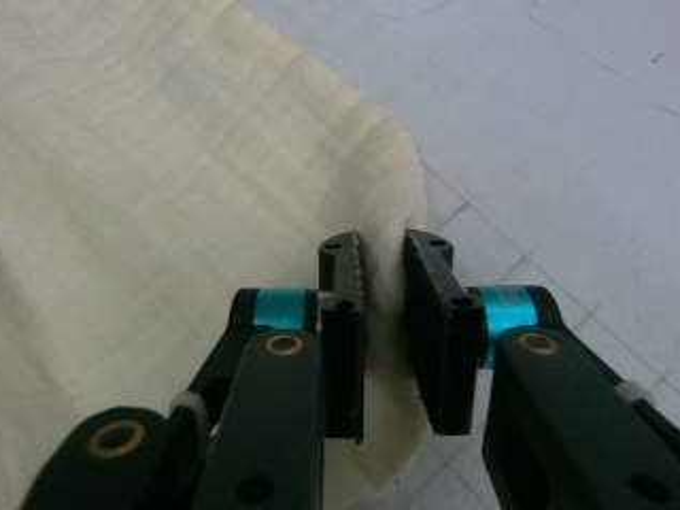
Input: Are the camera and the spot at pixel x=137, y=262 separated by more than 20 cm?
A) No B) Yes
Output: A)
